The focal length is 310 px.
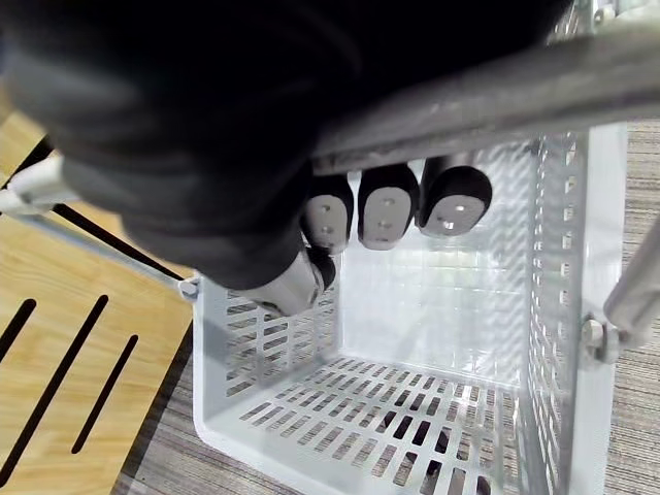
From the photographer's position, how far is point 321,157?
66 millimetres

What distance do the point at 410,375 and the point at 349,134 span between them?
346 millimetres

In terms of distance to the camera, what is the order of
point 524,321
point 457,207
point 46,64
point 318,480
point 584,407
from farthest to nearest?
point 524,321 → point 318,480 → point 584,407 → point 457,207 → point 46,64

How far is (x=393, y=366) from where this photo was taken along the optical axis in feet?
1.229

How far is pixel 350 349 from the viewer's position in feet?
1.347

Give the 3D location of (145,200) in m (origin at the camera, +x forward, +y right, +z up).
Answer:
(0.056, -0.031, 0.010)

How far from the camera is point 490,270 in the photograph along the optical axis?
0.333m

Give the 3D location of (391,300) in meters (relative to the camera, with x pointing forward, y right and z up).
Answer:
(0.381, 0.086, -0.051)

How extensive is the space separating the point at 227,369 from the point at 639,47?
30.3 cm

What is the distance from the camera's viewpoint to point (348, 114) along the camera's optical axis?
0.060m

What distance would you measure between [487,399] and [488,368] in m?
0.037

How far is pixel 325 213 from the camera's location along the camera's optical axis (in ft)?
0.313

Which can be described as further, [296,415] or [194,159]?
[296,415]

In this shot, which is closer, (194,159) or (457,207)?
(194,159)

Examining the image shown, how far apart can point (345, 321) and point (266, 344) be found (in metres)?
0.130

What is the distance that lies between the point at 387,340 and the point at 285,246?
338mm

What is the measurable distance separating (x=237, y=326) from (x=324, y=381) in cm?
12.0

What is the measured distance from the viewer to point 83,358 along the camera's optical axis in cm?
53.4

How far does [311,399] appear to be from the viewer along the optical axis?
30.9cm

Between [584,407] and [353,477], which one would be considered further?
[353,477]

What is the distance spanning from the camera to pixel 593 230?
0.139 m

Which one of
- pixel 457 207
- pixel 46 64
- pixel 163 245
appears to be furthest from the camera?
pixel 457 207

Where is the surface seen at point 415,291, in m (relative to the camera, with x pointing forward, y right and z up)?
(0.369, 0.111, -0.038)
